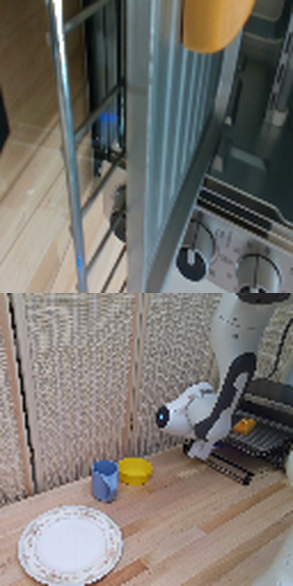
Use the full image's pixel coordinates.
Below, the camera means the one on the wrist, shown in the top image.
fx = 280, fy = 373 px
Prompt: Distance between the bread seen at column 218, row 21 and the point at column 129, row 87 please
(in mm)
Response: Looks like 53 millimeters.

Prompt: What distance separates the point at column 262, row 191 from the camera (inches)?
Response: 10.5 inches or so.

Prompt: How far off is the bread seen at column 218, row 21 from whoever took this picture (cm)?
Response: It's about 13.1 centimeters away.

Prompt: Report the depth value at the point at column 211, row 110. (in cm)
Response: Looks like 29.4 centimeters.

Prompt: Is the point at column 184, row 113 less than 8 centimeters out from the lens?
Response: Nope.

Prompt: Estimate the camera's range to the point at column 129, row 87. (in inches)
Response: Depth: 4.2 inches.

